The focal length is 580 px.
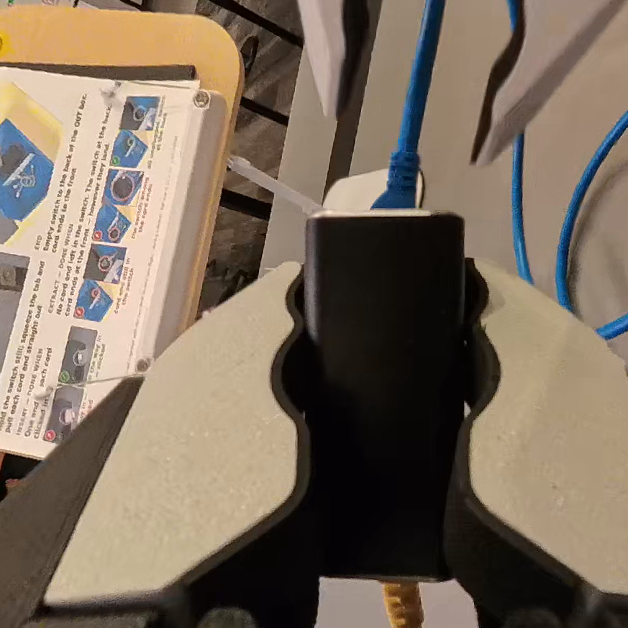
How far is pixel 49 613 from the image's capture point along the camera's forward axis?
0.212 ft

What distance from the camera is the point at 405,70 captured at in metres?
0.53

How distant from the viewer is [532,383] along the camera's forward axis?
0.283ft

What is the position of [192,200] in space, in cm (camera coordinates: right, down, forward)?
(-8.0, -7.8, 41.4)

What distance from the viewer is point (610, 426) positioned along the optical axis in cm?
7.8

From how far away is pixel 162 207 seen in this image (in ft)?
1.40

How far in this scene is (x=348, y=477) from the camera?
9.8cm

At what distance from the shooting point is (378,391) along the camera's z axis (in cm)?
9.8

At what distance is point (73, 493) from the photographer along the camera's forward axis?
0.08 metres

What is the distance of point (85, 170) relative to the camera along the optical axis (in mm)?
457
